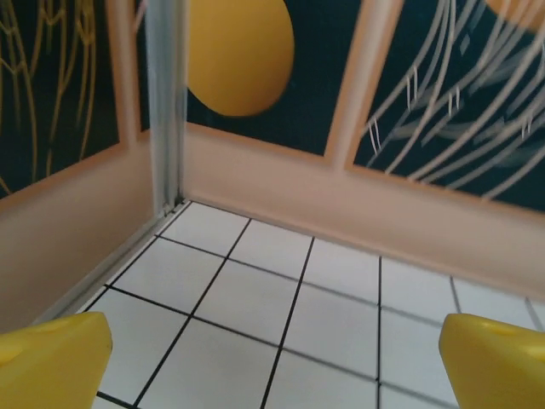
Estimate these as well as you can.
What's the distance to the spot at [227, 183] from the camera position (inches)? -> 21.1 in
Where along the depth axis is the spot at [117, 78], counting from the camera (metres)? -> 0.387 m
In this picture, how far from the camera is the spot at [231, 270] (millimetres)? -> 419 mm
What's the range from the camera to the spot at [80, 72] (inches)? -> 13.3 in
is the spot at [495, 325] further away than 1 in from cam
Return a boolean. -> True
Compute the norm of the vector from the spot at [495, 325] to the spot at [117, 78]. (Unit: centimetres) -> 42.2 cm
